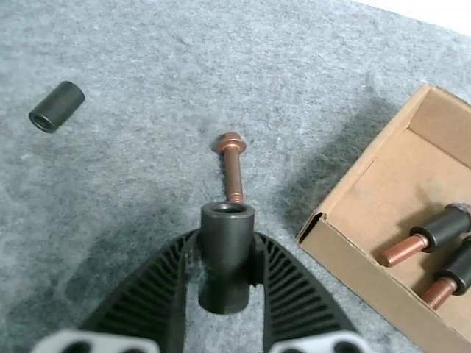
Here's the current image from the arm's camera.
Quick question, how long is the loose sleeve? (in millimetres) Roughly 37 mm.
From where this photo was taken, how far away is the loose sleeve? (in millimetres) It's roughly 208 mm from the lens.
